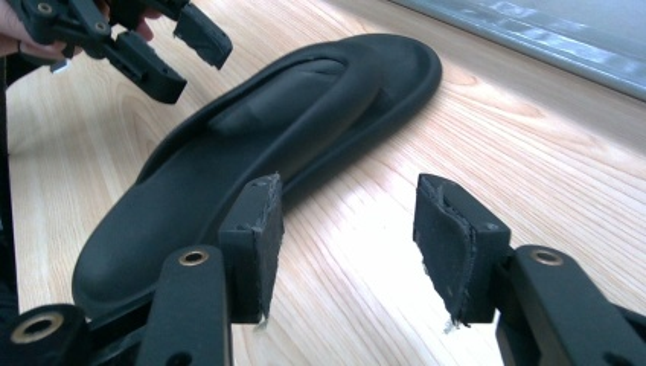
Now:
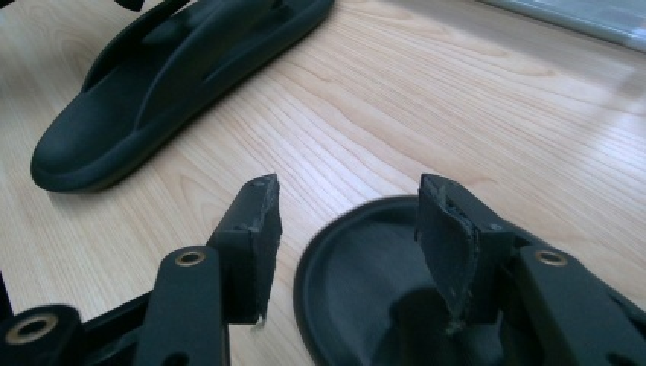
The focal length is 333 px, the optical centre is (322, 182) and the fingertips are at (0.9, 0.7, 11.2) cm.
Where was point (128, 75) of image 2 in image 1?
[187, 164]
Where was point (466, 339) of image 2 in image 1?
out of view
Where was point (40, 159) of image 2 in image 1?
[81, 277]
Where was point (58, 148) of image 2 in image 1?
[103, 262]
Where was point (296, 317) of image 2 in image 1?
out of view
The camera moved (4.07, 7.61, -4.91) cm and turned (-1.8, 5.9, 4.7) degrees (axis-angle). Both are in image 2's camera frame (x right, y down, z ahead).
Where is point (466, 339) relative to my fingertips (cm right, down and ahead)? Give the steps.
Same point in image 1: out of view, so can't triangulate
Estimated depth ≈ 12.7 cm
Right of the camera = (x - centre x) * depth / focal length = (466 - 322) * 12.7 / 333 = 5.5 cm
Down from the camera = (y - centre y) * depth / focal length = (339 - 182) * 12.7 / 333 = 6.0 cm
Offset = (right, down, depth) - fingertips = (5.5, 6.0, 12.7) - (0.9, 0.7, 11.2) = (4.6, 5.3, 1.5) cm
Is that point where the fingertips would close? no
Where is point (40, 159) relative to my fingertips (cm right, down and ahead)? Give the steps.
Same point in image 1: (81, 277)
Lens distortion: small
With the camera's turn undone = (81, 277) rotated by (1.8, -5.9, -4.7) degrees = (36, 296)
Disparity in y = 296 - 159 = 137 px
Pixels from centre = 296 - 182 = 114 px
Depth = (focal length * move down - pixels from centre * move ahead) / disparity = (333 * 7.61 - 114 * (-4.91)) / 137 = (2534.13 - (-559.74)) / 137 = 3093.87 / 137 = 22.6 cm
Right of the camera ≈ -19.4 cm
Down from the camera ≈ -1.6 cm
Offset = (right, down, depth) - fingertips = (-19.4, -1.6, 22.6) - (0.9, 0.7, 11.2) = (-20.3, -2.3, 11.4) cm
Is that point where the fingertips would close? no
